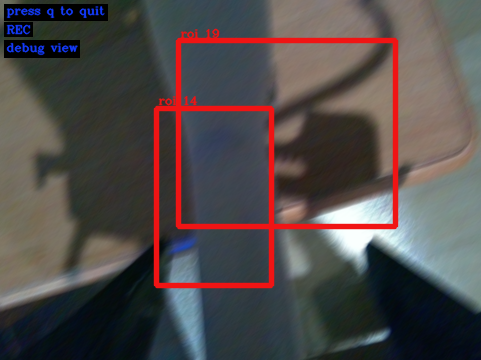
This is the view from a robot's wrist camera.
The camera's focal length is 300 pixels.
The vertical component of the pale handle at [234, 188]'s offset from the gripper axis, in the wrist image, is 2.6 centimeters up.
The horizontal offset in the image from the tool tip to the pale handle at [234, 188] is 1.0 centimeters left.
